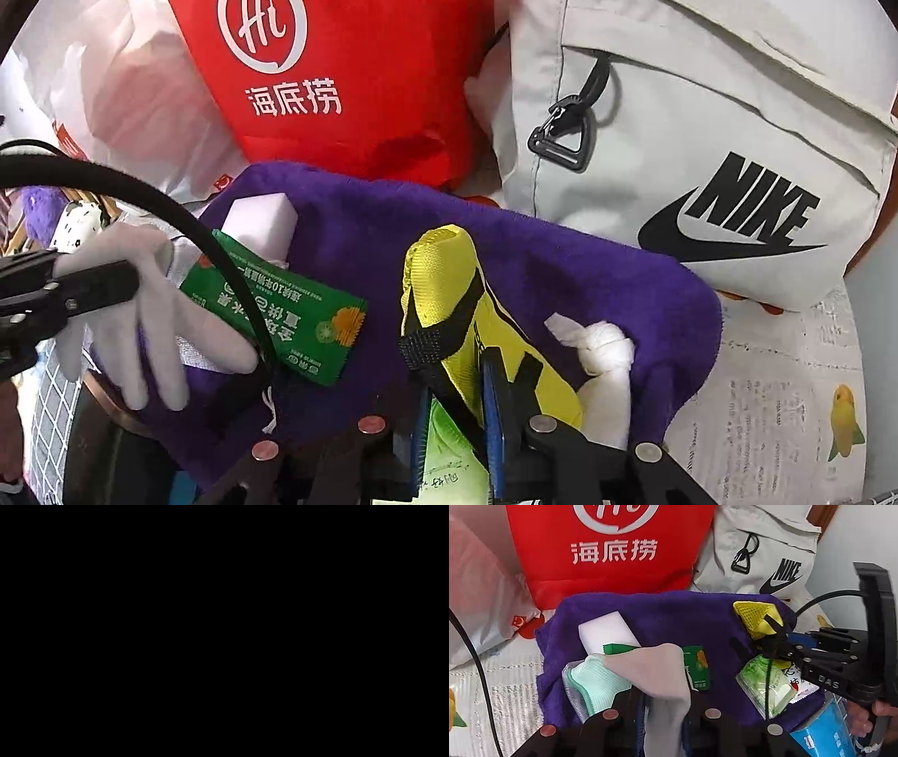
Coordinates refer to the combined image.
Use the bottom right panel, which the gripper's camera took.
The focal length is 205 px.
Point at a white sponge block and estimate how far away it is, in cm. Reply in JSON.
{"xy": [609, 632], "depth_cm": 21.1}
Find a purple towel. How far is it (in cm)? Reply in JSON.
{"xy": [669, 619], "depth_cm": 27.7}
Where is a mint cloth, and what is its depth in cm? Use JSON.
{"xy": [595, 678], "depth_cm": 13.9}
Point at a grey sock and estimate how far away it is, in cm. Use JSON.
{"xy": [662, 691], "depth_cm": 8.9}
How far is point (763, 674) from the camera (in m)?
0.220
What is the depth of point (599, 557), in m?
0.213
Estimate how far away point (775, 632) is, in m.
0.216
